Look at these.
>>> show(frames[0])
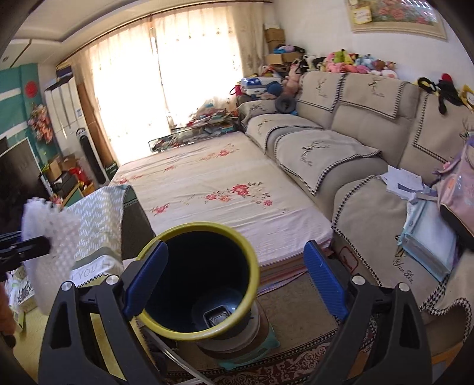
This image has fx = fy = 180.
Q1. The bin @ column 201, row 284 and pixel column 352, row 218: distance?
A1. Close to 61.6 centimeters.

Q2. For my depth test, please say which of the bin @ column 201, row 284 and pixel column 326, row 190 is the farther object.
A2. Pixel column 326, row 190 is further away.

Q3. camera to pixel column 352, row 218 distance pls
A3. The camera is 62.8 centimeters from pixel column 352, row 218.

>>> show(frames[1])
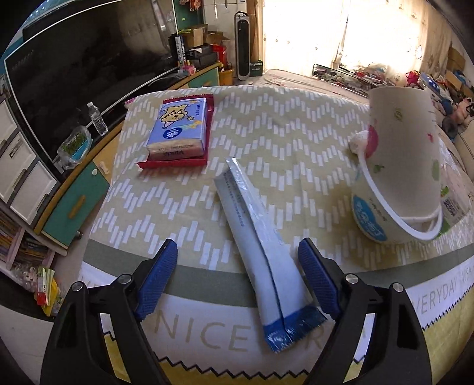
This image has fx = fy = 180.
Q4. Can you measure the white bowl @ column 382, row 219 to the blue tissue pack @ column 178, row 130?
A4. 16.9 centimeters or so.

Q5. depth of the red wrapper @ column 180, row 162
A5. The camera is 15.3 centimeters from the red wrapper @ column 180, row 162.

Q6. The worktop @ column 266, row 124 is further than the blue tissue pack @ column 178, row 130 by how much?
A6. The worktop @ column 266, row 124 sits 3.9 centimeters further back.

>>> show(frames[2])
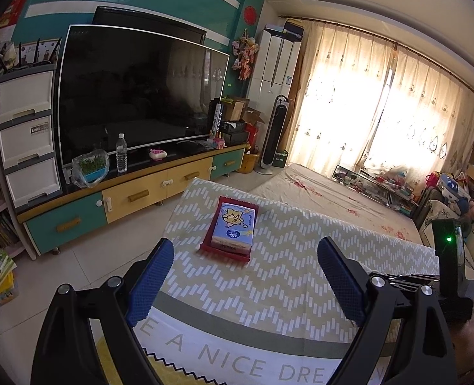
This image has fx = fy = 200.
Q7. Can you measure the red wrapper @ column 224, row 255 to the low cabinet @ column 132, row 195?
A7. Looks like 105.9 centimeters.

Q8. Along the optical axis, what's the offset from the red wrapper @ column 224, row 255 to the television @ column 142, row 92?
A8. It's 87.4 centimeters deeper.

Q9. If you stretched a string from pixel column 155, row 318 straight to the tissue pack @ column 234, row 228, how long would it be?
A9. The distance is about 15.3 centimeters.

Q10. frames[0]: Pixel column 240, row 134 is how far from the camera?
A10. 228.3 centimeters or so.

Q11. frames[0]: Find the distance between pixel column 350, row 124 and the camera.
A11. About 111.2 centimeters from the camera.

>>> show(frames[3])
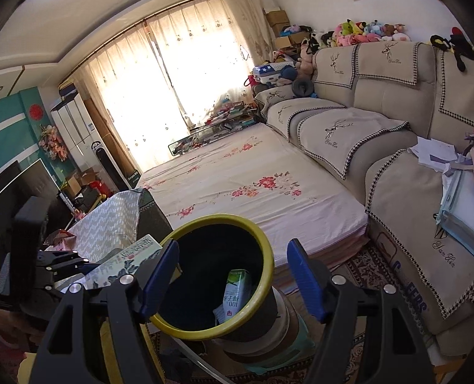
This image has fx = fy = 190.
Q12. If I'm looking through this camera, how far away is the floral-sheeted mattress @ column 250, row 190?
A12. Approximately 122.1 centimeters.

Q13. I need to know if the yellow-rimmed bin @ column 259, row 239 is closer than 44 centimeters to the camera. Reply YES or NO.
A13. YES

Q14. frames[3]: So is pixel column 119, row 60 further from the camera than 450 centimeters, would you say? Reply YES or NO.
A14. NO

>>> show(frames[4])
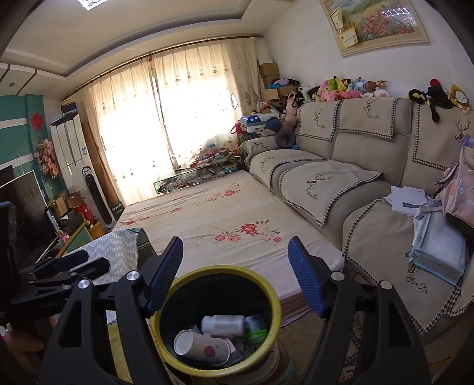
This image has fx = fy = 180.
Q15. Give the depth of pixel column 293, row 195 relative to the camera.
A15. It's 118.5 centimeters away.

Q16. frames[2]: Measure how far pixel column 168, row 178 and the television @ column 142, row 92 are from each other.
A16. approx 63.8 centimeters

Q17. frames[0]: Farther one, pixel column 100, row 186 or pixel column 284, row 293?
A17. Pixel column 100, row 186 is farther.

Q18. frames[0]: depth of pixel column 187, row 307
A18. It's about 40.1 centimeters away.

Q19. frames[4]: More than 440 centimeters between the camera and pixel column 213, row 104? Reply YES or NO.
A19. NO

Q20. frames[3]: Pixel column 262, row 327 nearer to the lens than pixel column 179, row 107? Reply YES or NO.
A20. YES

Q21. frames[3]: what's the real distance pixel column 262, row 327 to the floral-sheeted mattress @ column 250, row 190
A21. Approximately 94.7 centimeters.

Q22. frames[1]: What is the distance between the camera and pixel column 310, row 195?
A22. It's 13.8 centimeters away.

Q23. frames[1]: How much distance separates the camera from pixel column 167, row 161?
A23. Pixel column 167, row 161 sits about 15.4 centimeters away.

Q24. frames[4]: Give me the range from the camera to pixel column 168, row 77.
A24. 213.7 centimeters from the camera.

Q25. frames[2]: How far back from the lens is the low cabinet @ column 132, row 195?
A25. Roughly 110.4 centimeters from the viewpoint.

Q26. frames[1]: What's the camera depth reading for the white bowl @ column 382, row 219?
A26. Looks like 8.5 centimeters.

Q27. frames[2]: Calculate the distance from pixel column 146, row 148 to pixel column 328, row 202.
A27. I'd say 158.0 centimeters.

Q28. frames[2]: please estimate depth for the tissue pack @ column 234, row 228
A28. Depth: 26.3 centimeters.

